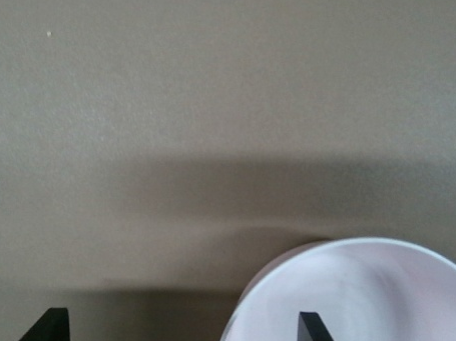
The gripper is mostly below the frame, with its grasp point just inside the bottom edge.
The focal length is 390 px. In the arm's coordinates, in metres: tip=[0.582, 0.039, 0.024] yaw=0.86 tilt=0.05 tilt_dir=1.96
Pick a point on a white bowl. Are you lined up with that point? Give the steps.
White bowl: at (400, 308)
Spot straight below the gripper: (186, 310)
Error right in the picture ≈ 0.107 m
Error up in the picture ≈ -0.002 m
Picture right, in the arm's axes = (cos(yaw), sin(yaw)) = (cos(0.86), sin(0.86)) = (0.652, 0.758)
Picture up, in the arm's axes = (-sin(yaw), cos(yaw)) = (-0.758, 0.652)
Move = error right × picture right + error up × picture up = 0.107 × (0.652, 0.758) + (-0.002) × (-0.758, 0.652) = (0.071, 0.080) m
New position = tip + move = (0.582, 0.039) + (0.071, 0.080) = (0.653, 0.119) m
Distance to move = √(0.071² + 0.080²) = 0.107 m
Lined up (within 0.02 m)? 0.107 ≥ 0.02, so no
